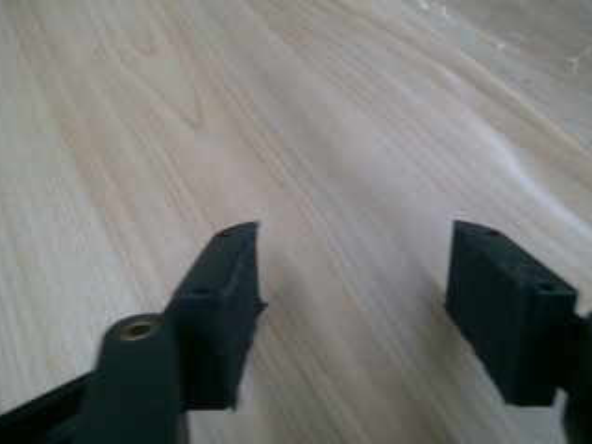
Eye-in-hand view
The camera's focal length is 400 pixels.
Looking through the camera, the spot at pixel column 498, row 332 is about 2.7 inches away.
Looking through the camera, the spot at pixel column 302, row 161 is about 5.2 inches away.
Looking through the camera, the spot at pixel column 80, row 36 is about 6.8 inches away.
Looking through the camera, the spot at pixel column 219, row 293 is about 2.6 inches away.
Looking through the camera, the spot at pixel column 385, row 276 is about 4.3 inches away.
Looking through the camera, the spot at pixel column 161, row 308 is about 4.3 inches away.
